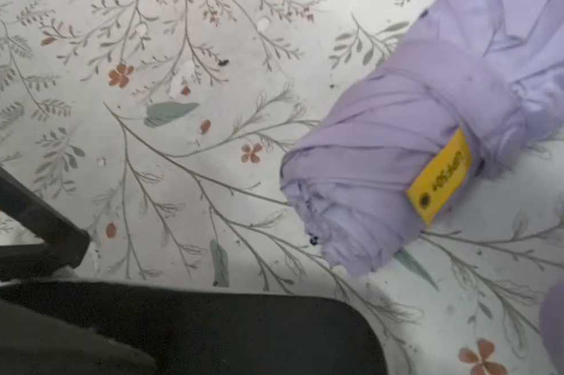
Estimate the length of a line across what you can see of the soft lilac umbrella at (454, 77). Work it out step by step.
True size ~ 6.0 cm
Opposite edges: (405, 34), (530, 142)
Size in pixels = sqrt((530 - 405)**2 + (142 - 34)**2) = 165 px
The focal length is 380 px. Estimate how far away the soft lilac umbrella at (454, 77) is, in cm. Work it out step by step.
Depth = focal length * true size / size in pixels = 380 * 6.0 / 165 = 13.8 cm
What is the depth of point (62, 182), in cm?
21.6
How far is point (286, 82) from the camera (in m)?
0.209
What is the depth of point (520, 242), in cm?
14.9
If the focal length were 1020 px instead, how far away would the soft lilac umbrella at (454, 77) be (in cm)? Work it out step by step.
Depth = focal length * true size / size in pixels = 1020 * 6.0 / 165 = 37.1 cm
